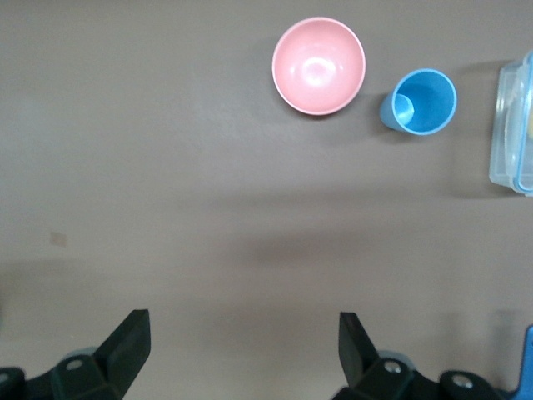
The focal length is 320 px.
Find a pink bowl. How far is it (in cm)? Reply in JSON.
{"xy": [319, 64], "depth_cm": 50.6}
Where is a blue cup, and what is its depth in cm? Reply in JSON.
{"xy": [420, 102], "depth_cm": 49.2}
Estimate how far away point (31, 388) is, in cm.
10.1
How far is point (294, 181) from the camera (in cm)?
54.9
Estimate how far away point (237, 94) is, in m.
0.53
